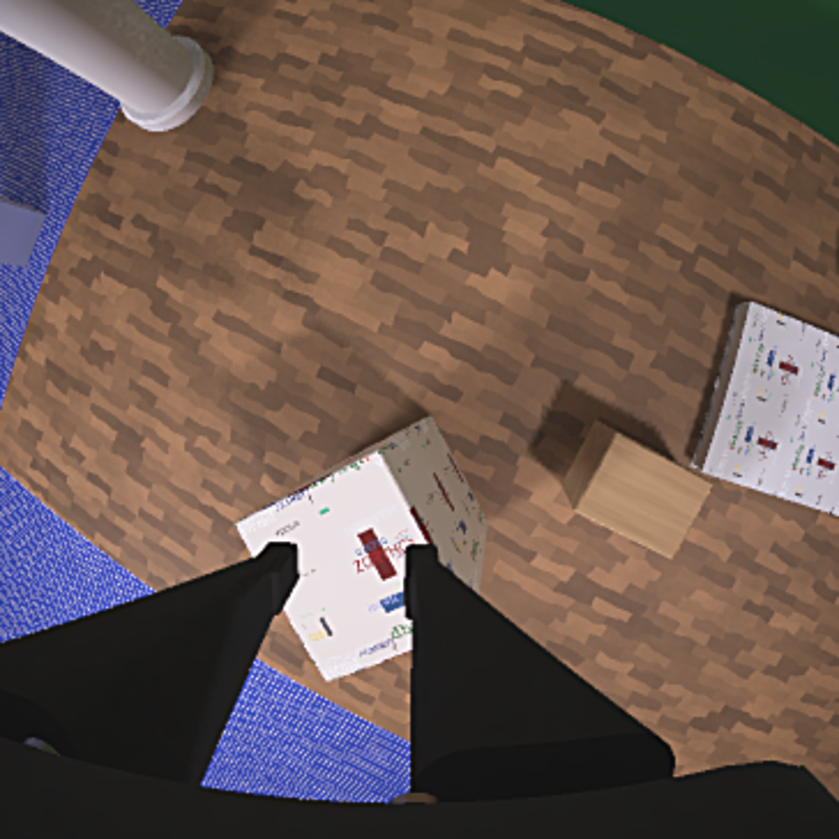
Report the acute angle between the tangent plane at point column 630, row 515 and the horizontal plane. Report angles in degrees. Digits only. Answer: 0
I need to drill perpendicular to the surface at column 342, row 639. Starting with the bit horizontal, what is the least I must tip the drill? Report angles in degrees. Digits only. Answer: 90
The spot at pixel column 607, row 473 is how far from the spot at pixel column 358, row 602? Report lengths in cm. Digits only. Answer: 16
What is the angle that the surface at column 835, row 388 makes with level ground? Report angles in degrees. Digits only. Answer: 0
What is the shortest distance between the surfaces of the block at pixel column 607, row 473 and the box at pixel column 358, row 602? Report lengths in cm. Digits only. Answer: 6
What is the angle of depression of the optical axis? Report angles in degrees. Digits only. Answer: 80
